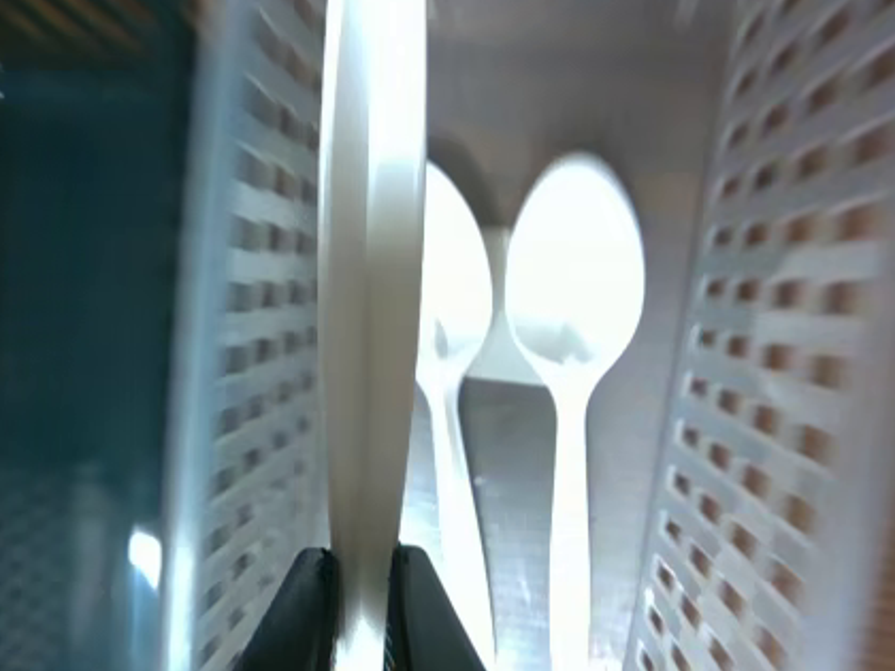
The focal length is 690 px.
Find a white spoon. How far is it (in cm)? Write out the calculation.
Position in the image: (578, 269)
Edge pixels: (549, 615), (585, 156)
Apparent size = sqrt((585 - 549)^2 + (615 - 156)^2) = 460 px
Physical size ≈ 13.6 cm
Distance = focal length * physical size / apparent size = 690 * 13.6 / 460 = 20.4 cm
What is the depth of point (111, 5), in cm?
20.6
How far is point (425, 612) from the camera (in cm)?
7.6
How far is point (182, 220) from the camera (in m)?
0.22
